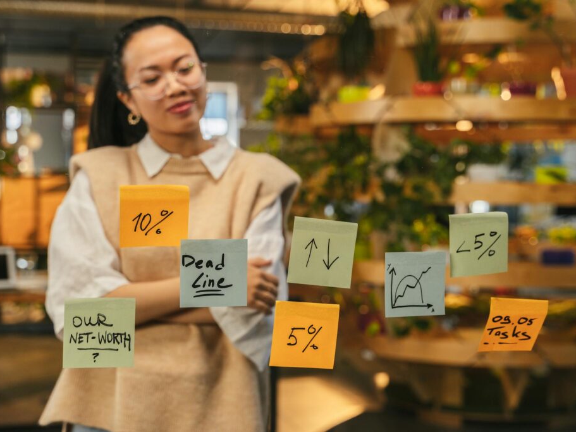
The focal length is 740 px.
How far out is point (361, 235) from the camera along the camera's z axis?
378 centimetres

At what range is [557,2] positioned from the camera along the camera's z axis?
11.7 feet

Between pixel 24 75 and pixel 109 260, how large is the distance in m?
5.68

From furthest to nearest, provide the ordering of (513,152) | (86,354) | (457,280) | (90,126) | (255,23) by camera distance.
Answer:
(255,23) → (513,152) → (457,280) → (90,126) → (86,354)

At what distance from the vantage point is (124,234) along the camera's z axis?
1.05m

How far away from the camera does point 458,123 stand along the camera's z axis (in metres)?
3.80

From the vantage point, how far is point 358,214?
12.7 feet

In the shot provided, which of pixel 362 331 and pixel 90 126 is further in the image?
pixel 362 331

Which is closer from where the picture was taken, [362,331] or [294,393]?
[362,331]

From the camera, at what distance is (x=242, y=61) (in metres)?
8.64

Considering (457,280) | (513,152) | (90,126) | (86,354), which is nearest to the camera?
(86,354)

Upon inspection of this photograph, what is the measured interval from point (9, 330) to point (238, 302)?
430 centimetres

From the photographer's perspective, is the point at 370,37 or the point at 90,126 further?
the point at 370,37

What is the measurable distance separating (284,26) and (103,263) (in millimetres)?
7065

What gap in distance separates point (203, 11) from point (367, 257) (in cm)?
484

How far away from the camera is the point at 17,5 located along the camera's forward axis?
7564mm

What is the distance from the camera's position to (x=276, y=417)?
3.36m

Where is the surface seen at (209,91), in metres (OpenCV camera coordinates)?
(-0.14, -0.23, 1.34)

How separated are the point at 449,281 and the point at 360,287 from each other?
492 mm

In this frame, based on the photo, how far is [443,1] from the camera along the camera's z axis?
3.67m

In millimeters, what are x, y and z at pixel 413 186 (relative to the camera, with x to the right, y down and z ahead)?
(589, -137, 3468)

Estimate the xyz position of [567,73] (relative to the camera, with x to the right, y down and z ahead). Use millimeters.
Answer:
(1312, -668, 3456)

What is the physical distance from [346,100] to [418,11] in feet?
1.90
